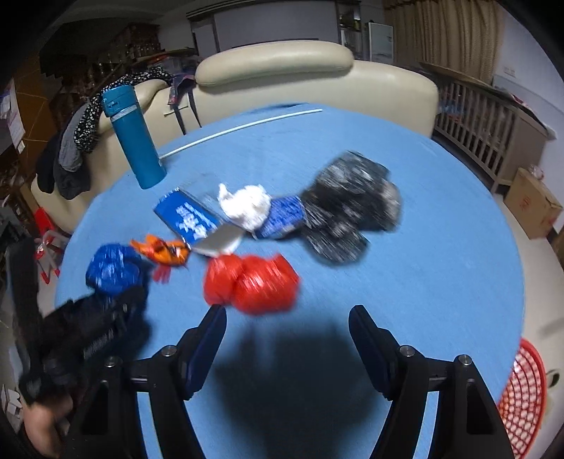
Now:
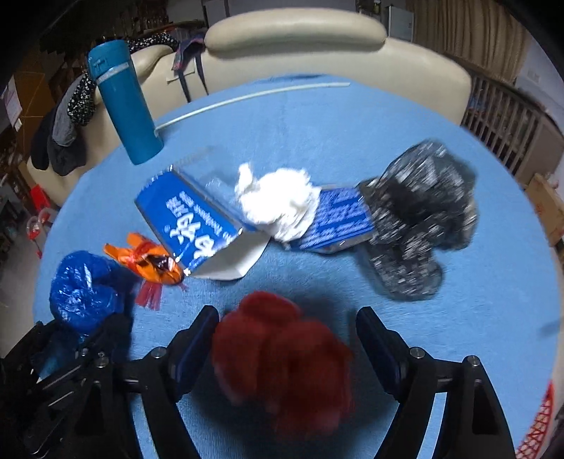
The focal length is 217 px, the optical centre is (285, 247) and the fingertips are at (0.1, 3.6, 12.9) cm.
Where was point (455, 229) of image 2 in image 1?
[376, 213]
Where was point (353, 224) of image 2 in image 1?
[294, 216]
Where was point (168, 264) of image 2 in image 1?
[176, 252]
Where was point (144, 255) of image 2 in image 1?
[161, 243]
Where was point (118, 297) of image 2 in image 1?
[139, 274]
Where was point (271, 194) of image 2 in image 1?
[240, 201]
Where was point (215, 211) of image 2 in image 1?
[207, 213]
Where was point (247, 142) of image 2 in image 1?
[232, 168]
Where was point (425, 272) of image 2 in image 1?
[351, 245]
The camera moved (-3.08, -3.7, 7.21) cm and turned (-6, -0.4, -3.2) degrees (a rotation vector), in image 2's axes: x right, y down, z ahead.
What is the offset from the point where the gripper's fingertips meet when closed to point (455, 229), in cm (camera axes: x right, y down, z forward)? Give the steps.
Match in image 1: (376, 213)
Lens distortion: too large to triangulate
Depth ≈ 12.3 cm
Right of the camera ≈ 12.6 cm
Down from the camera ≈ -1.4 cm
From the fingertips = (right, down, depth) - fingertips = (12.6, -1.4, 12.3) - (0.1, 3.6, 12.9) = (12.5, -5.0, -0.6) cm
Between the fingers? no
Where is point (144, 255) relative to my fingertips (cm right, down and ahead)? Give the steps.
Match in image 1: (161, 243)
Lens distortion: significant, but it mostly cancels in the depth
Without the rotation = (161, 243) rotated by (6, 0.4, 3.2) degrees = (163, 213)
Disparity in y = 213 - 255 = -42 px
Pixels from centre = 213 - 247 = -34 px
Depth = (focal length × move down - pixels from centre × move ahead) / disparity = (217 × (-3.7) - (-34) × 7.21) / (-42) = (-802.9 - (-245.14)) / (-42) = -557.76 / (-42) = 13.3 cm
Right of the camera ≈ -10.2 cm
Down from the camera ≈ 0.5 cm
From the fingertips = (right, down, depth) - fingertips = (-10.2, 0.5, 13.3) - (0.1, 3.6, 12.9) = (-10.3, -3.1, 0.4) cm
Between the fingers? no
